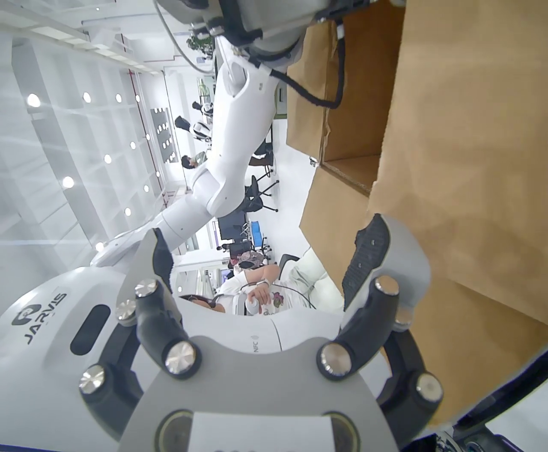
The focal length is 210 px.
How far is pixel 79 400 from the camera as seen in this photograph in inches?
7.50

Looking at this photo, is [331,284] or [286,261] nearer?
[331,284]

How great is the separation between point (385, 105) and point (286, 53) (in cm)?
22.0

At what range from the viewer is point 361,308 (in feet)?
0.230

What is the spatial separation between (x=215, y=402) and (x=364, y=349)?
44mm

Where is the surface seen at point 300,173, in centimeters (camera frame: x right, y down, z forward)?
(40.4, -50.5, 235.8)

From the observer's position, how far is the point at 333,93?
28.6 centimetres

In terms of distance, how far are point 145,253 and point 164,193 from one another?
7434 mm

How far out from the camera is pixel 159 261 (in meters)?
0.096

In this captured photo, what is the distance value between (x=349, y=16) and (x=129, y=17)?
695.4 cm

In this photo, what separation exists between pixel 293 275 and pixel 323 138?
0.857 m

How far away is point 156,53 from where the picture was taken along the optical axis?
5.426 meters

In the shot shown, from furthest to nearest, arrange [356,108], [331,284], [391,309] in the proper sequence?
[331,284] > [356,108] > [391,309]

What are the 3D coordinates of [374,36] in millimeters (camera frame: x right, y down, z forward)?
(156, -257, 265)

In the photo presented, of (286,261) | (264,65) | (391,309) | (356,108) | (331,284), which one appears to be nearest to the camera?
(391,309)

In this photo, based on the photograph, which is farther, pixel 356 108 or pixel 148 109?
pixel 148 109

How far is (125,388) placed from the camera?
6.1 cm

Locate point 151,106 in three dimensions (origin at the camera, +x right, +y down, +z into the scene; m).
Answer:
(-3.423, -3.375, 6.033)

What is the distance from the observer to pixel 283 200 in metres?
3.078

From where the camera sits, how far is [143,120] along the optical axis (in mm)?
6193

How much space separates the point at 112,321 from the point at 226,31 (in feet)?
1.116

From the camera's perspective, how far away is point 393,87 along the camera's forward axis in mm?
299

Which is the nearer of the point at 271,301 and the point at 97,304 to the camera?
the point at 97,304
